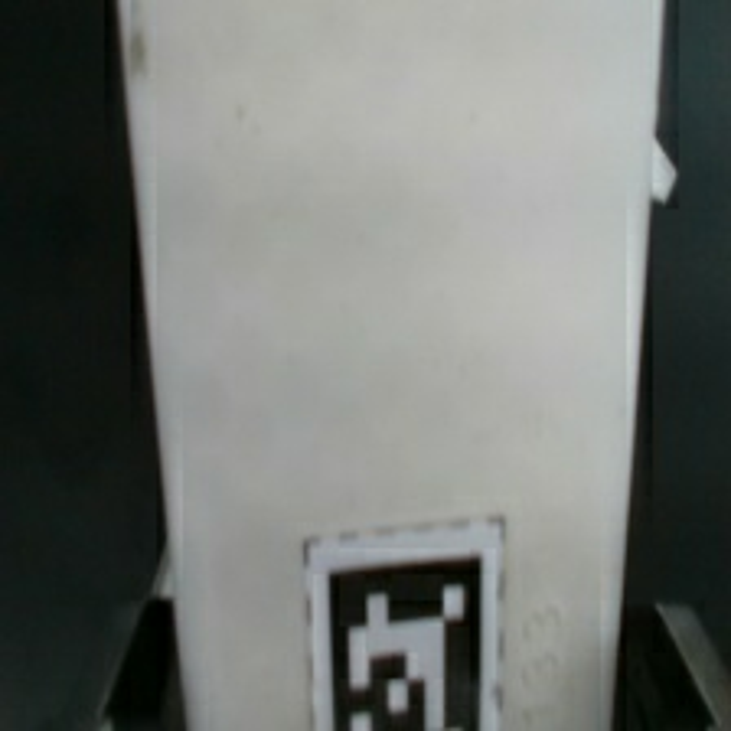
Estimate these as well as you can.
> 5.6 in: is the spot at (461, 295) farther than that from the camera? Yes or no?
no
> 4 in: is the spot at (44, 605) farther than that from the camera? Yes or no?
yes
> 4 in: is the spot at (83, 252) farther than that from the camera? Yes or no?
yes
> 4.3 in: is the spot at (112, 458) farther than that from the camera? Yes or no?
yes
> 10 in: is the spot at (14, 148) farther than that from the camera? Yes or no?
no
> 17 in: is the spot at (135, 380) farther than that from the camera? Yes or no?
no
